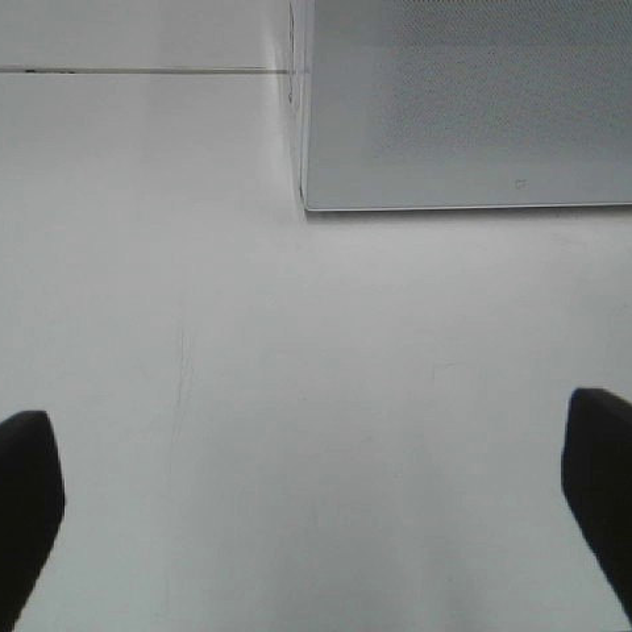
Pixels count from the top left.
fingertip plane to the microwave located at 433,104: 0.372 m
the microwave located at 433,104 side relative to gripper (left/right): right
